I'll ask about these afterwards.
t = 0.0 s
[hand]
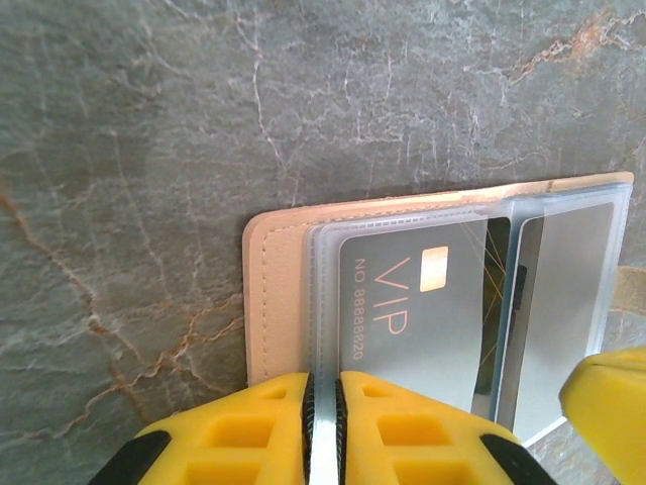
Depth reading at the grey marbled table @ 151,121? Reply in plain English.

The grey marbled table @ 151,121 sits 6.4cm from the camera.

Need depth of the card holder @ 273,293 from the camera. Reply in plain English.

Measured from the camera, the card holder @ 273,293 is 8.3cm away.

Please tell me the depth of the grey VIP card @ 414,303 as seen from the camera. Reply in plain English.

The grey VIP card @ 414,303 lies at roughly 10.0cm from the camera.

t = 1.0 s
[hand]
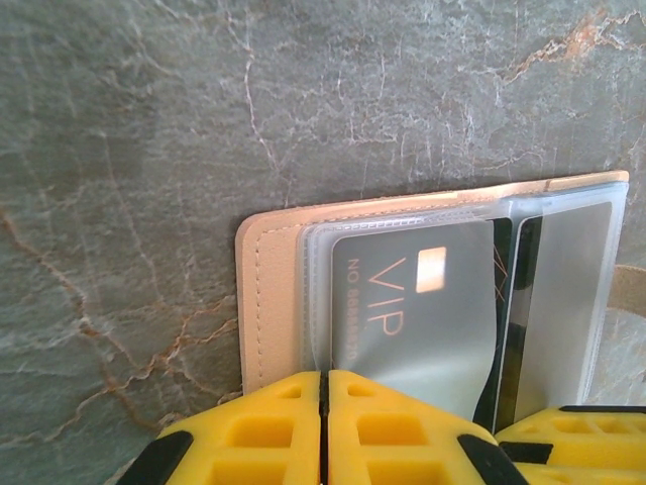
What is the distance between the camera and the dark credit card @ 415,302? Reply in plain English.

Looking through the camera, the dark credit card @ 415,302 is about 10.0cm away.

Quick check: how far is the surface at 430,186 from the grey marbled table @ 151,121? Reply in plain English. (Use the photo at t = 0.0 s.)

The direct distance between the surface at 430,186 and the grey marbled table @ 151,121 works out to 6.7cm.

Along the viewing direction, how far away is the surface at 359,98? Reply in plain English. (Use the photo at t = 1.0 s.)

From the lens, the surface at 359,98 is about 8.3cm away.

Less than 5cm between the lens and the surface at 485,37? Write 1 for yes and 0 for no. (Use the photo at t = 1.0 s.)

0

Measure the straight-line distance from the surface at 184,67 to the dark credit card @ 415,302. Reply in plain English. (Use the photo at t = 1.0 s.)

The estimated distance from the dark credit card @ 415,302 to the surface at 184,67 is 7.3cm.

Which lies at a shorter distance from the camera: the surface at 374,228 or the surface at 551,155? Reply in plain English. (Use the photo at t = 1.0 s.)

Weighing the surface at 374,228 against the surface at 551,155 for camera distance, the nearer is the surface at 374,228.

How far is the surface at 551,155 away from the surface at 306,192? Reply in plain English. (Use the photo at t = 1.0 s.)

A straight line from the surface at 551,155 to the surface at 306,192 would be 9.0cm long.

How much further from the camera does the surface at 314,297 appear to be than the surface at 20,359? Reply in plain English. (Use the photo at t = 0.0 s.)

How much farther the surface at 314,297 is than the surface at 20,359 from the camera: 2.3cm.

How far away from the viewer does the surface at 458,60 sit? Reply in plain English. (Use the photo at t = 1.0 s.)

Looking through the camera, the surface at 458,60 is about 9.4cm away.

